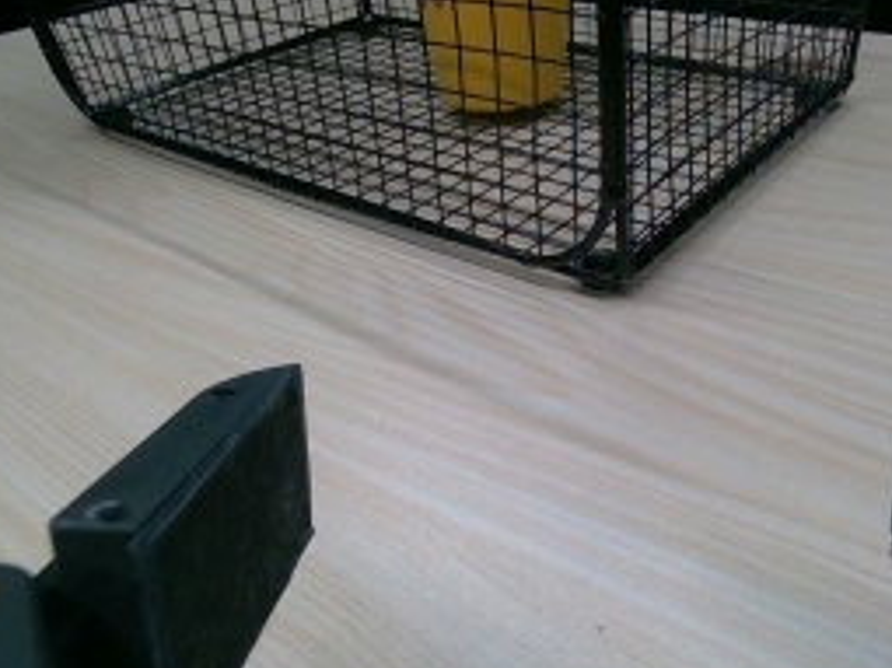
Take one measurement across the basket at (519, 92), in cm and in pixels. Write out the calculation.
Real size ≈ 36.7 cm
Edges: (78, 108), (830, 108)
Size in pixels = 830 − 78 = 752 px
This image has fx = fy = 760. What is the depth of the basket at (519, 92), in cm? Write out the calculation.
Distance = focal length × real size ÷ size in pixels = 760 × 36.7 ÷ 752 = 37.1 cm
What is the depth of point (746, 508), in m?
0.168
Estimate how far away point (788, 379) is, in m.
0.202
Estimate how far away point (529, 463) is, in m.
0.184
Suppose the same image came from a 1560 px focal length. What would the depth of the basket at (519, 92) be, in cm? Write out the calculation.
Distance = focal length × real size ÷ size in pixels = 1560 × 36.7 ÷ 752 = 76.1 cm
